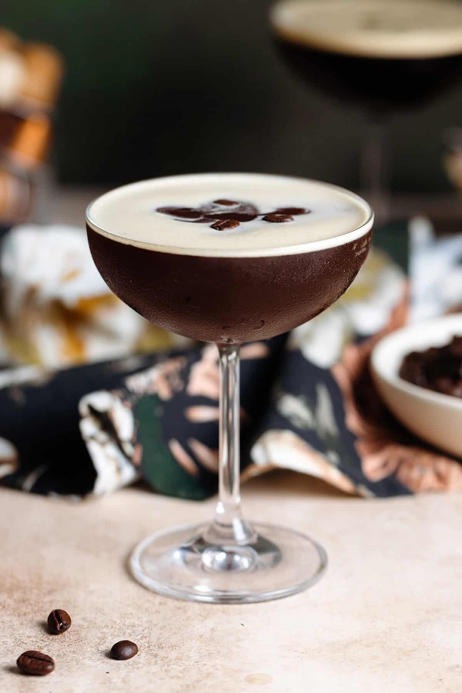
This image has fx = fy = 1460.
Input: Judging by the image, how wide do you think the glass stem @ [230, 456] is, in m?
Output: around 0.007 metres
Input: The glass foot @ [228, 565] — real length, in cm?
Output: around 6.9 centimetres
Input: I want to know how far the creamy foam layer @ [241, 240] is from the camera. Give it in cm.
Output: around 45.8 centimetres
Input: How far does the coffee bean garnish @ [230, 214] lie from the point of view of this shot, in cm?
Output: around 48.5 centimetres
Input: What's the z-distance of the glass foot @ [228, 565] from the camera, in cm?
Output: around 51.6 centimetres
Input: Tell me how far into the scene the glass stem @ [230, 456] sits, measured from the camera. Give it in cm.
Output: around 51.7 centimetres
